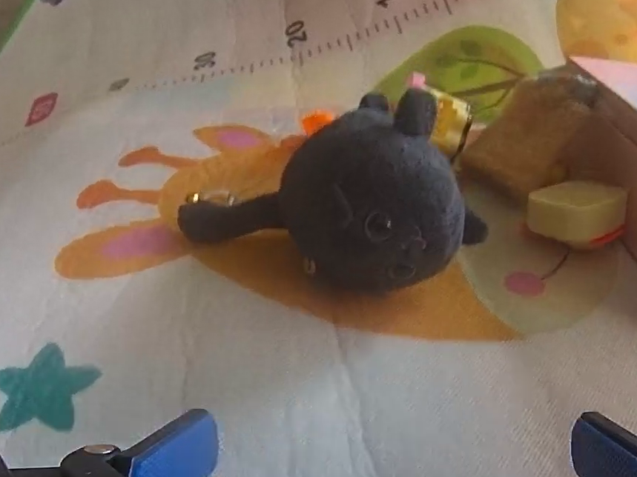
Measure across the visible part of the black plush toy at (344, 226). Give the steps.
Physical span ≈ 6.6 cm
Opposite edges: (298, 148), (383, 291)
Apparent span = sqrt((383 - 298)^2 + (291 - 148)^2) = 166 px
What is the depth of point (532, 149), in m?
0.297
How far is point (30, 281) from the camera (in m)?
0.219
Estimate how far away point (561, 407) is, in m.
0.195
